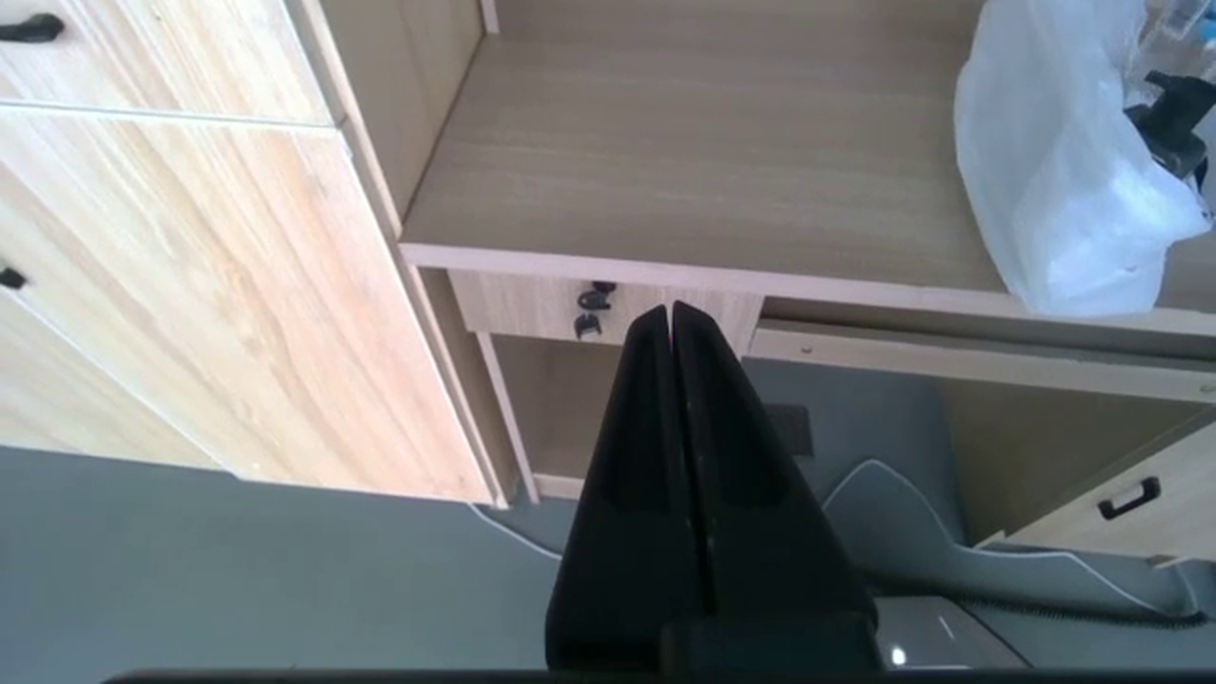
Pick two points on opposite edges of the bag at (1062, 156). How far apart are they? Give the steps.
True size ≈ 12.9 cm
Edge pixels: (965, 186), (1138, 134)
Apparent size = √((1138 - 965)² + (186 - 134)²) = 181 px
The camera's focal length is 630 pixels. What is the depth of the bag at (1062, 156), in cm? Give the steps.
Distance = focal length × true size / apparent size = 630 × 12.9 / 181 = 44.9 cm
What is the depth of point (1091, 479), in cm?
81.4
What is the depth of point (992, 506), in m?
1.040
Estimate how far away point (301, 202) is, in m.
0.491
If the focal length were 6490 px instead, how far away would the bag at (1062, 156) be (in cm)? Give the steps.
Distance = focal length × true size / apparent size = 6490 × 12.9 / 181 = 462.5 cm
